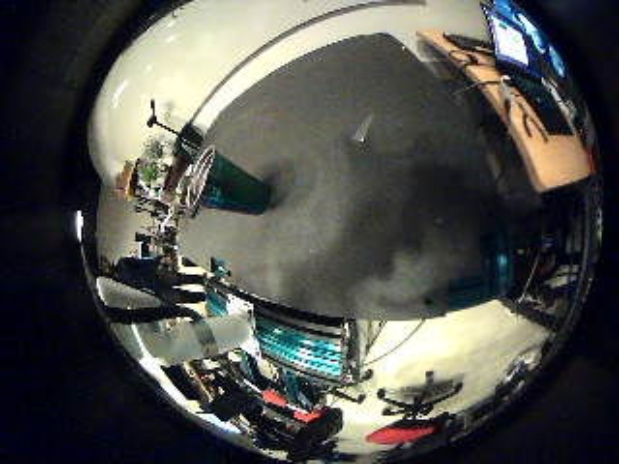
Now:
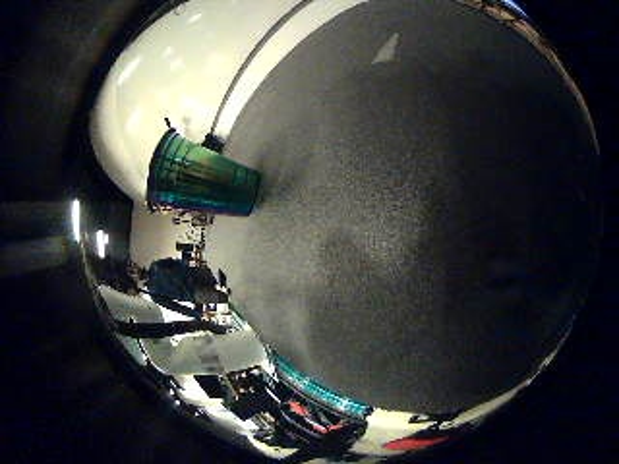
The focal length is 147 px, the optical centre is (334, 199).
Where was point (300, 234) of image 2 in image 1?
[307, 226]
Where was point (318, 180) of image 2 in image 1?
[317, 200]
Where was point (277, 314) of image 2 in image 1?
[288, 272]
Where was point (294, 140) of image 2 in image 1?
[301, 172]
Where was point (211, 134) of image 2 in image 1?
[190, 125]
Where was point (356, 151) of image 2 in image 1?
[338, 191]
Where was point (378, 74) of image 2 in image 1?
[354, 147]
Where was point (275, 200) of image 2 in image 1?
[287, 206]
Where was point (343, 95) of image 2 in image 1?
[333, 154]
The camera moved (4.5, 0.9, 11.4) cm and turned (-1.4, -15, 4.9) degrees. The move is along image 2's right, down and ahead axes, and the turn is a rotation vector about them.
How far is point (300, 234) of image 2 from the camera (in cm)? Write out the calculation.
Same point in image 1: (307, 226)
Lens distortion: small
Corrected for the turn = (307, 226) rotated by (1.4, 15, -4.9) degrees = (348, 223)
Shift in x = 348 - 300 = 48 px
Pixels from centre = 348 - 334 = 14 px
Depth = (focal length * move right - pixels from centre * move ahead) / shift = (147 * 4.5 - 14 * 11.4) / 48 = (661.5 - 159.6) / 48 = 501.9 / 48 = 10.5 cm
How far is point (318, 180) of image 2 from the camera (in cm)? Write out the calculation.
Same point in image 1: (317, 200)
Lens distortion: small
Corrected for the turn = (317, 200) rotated by (1.4, 15, -4.9) degrees = (356, 196)
Shift in x = 356 - 318 = 38 px
Pixels from centre = 356 - 334 = 22 px
Depth = (focal length * move right - pixels from centre * move ahead) / shift = (147 * 4.5 - 22 * 11.4) / 38 = (661.5 - 250.8) / 38 = 410.7 / 38 = 10.8 cm
